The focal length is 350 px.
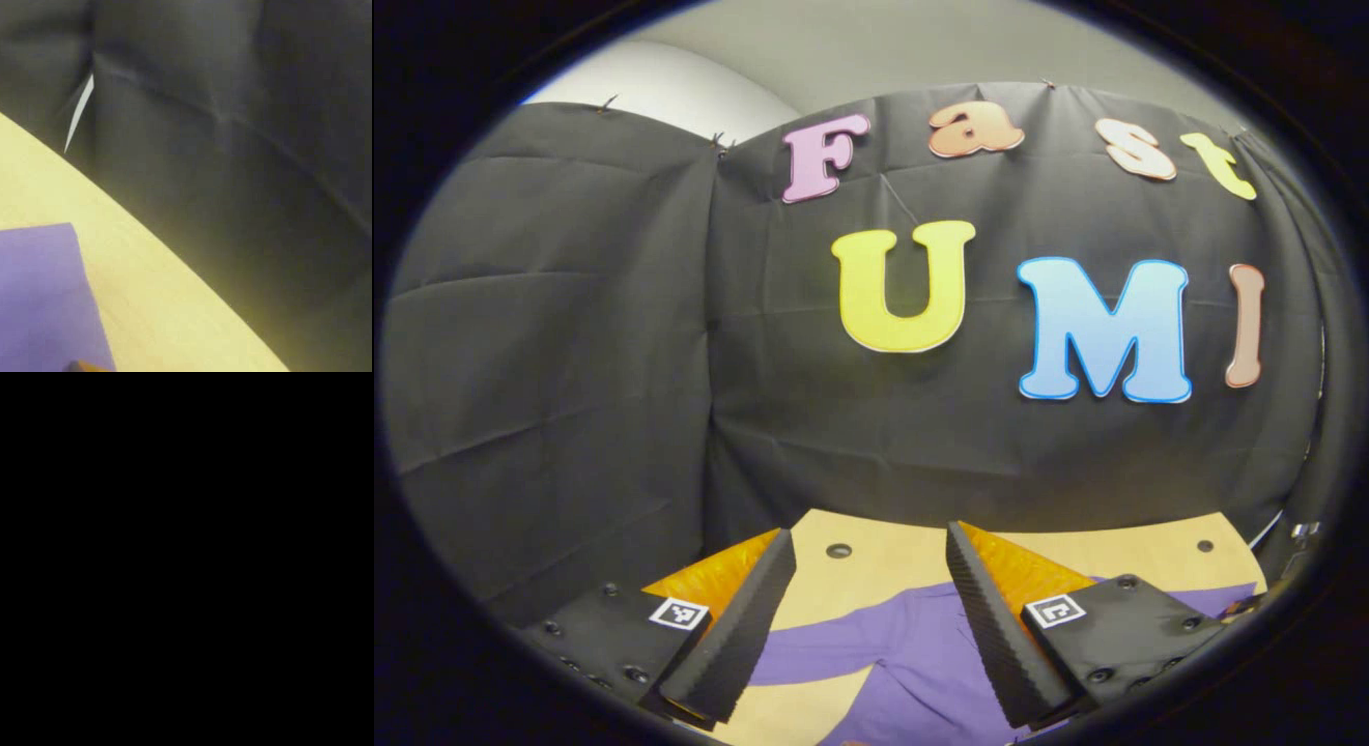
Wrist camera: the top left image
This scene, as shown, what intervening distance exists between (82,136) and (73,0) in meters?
0.271

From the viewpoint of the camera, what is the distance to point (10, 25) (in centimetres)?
40.1

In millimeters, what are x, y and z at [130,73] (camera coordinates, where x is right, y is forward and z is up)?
(-65, 485, 190)

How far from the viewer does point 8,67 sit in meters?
0.442

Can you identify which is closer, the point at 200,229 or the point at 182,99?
the point at 182,99

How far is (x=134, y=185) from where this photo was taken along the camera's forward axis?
555mm

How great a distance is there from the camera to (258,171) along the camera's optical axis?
19.44 inches

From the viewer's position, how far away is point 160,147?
20.47 inches

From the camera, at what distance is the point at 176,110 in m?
0.491

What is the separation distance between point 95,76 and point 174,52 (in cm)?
14.8

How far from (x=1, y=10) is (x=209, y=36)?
28.8 centimetres

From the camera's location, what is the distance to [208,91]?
46.8 centimetres

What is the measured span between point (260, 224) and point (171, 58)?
0.292 meters

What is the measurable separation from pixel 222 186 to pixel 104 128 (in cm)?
21.1

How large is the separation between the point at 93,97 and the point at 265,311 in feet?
1.616

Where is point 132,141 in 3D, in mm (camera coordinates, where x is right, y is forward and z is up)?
(-80, 528, 78)

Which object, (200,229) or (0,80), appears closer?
(0,80)

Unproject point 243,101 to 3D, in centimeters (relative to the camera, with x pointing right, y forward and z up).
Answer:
(9.2, 46.2, 12.9)

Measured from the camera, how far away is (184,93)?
47.7 cm

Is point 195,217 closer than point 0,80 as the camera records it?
No

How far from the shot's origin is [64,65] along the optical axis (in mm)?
500
